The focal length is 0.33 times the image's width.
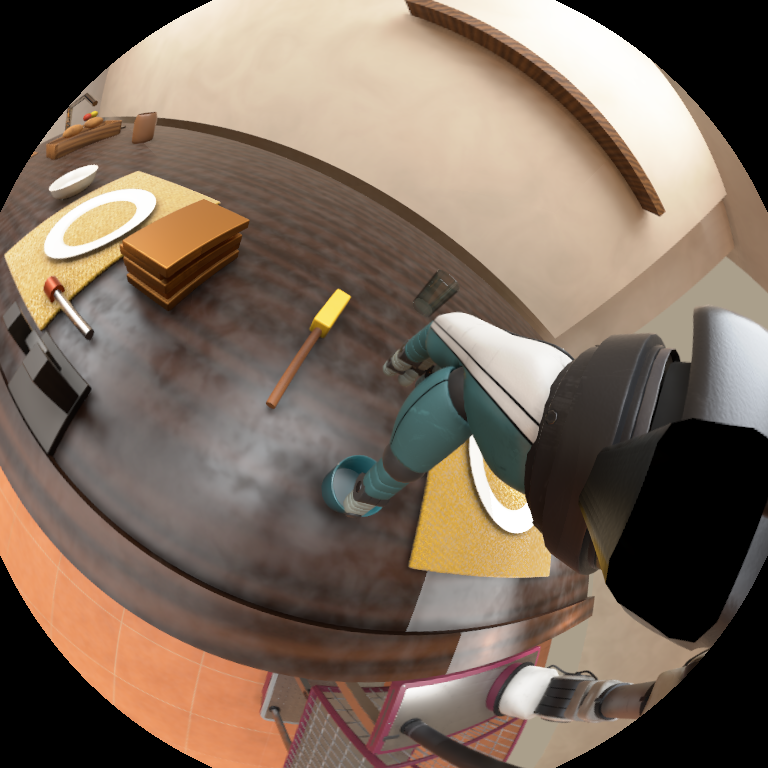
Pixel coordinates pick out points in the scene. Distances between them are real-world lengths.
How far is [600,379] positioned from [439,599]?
15.97 inches

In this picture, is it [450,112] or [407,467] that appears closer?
[407,467]

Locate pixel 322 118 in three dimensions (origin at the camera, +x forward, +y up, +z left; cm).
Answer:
(66.7, 120.3, 27.9)

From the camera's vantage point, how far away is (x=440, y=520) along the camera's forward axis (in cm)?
33.6

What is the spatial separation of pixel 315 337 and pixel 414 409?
0.309 metres

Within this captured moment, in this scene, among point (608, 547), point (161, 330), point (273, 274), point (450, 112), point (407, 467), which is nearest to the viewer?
point (608, 547)

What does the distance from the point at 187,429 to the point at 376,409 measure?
10.64 inches

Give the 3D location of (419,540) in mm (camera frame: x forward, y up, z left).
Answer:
(304, -217, -49)

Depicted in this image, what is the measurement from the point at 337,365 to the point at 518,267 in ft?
3.689

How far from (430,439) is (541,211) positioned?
1.262 metres

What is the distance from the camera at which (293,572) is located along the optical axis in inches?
8.59

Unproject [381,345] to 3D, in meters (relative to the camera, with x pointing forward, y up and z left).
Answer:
(0.464, 0.071, 0.005)

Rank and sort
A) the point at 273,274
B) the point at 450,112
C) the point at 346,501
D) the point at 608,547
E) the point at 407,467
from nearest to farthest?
the point at 608,547, the point at 407,467, the point at 346,501, the point at 273,274, the point at 450,112

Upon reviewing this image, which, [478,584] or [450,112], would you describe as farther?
[450,112]

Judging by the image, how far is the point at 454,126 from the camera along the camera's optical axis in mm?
622

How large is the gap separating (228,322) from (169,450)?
20.2 cm

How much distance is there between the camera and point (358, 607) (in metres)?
0.227

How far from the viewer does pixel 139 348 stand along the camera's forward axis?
0.225m

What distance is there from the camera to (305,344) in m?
0.355

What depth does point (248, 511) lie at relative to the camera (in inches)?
9.03

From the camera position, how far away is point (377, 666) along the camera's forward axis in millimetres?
171

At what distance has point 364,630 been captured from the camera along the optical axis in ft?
0.674

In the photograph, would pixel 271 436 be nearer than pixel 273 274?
Yes
